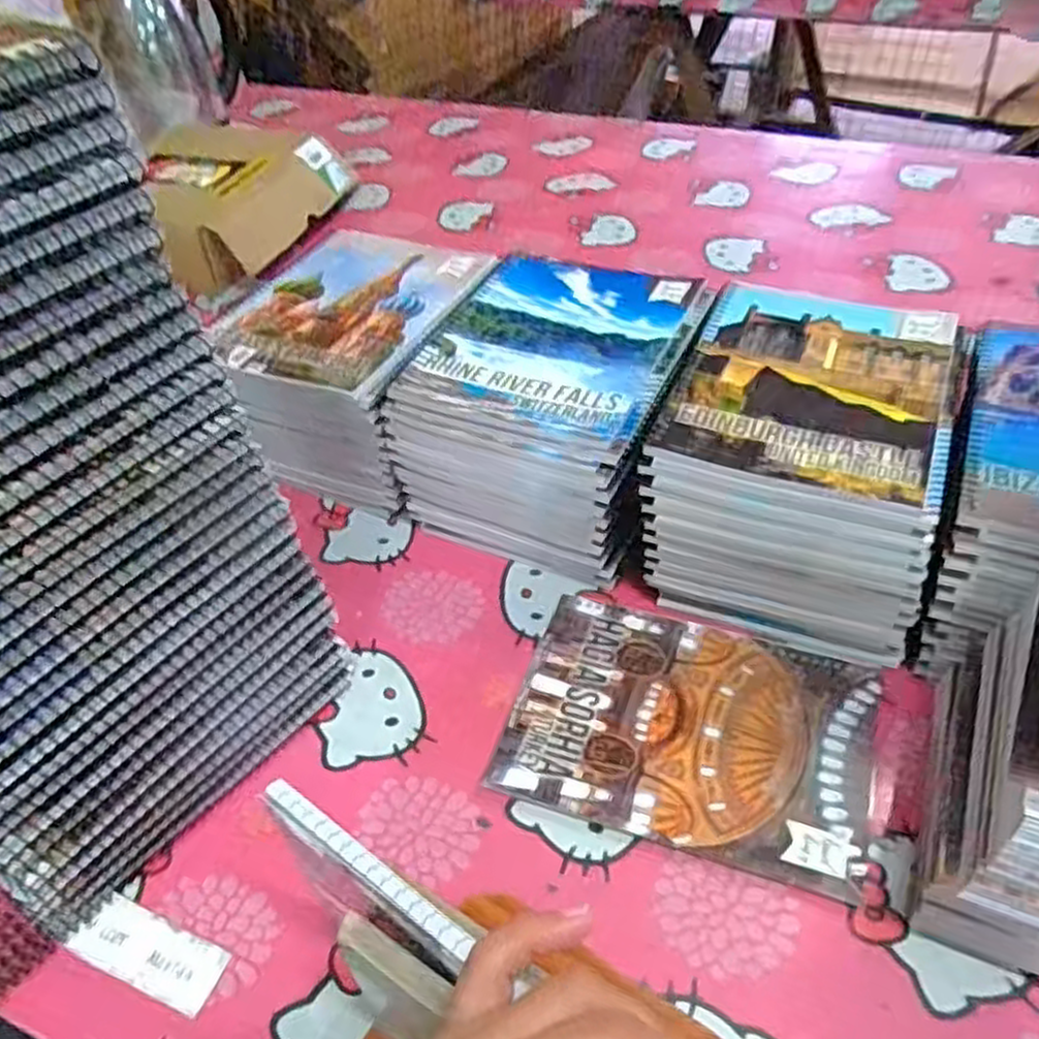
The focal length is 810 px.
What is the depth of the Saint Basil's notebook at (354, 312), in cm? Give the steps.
Edge pixels: (211, 337), (496, 260)
Real size ≈ 21.4 cm
Apparent size = √((496 - 211)² + (337 - 260)²) = 295 px
Depth = focal length · real size / apparent size = 810 · 21.4 / 295 = 58.8 cm
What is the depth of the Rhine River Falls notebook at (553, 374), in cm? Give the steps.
Edge pixels: (392, 404), (714, 292)
Real size ≈ 22.9 cm
Apparent size = √((714 - 392)² + (404 - 292)²) = 341 px
Depth = focal length · real size / apparent size = 810 · 22.9 / 341 = 54.4 cm
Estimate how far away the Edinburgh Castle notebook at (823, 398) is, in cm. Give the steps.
Edge pixels: (681, 375), (949, 435)
Real size ≈ 16.7 cm
Apparent size = √((949 - 681)² + (435 - 375)²) = 275 px
Depth = focal length · real size / apparent size = 810 · 16.7 / 275 = 49.2 cm
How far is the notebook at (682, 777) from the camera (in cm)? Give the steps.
Edge pixels: (521, 686), (922, 800)
Real size ≈ 23.6 cm
Apparent size = √((922 - 521)² + (800 - 686)²) = 417 px
Depth = focal length · real size / apparent size = 810 · 23.6 / 417 = 45.8 cm
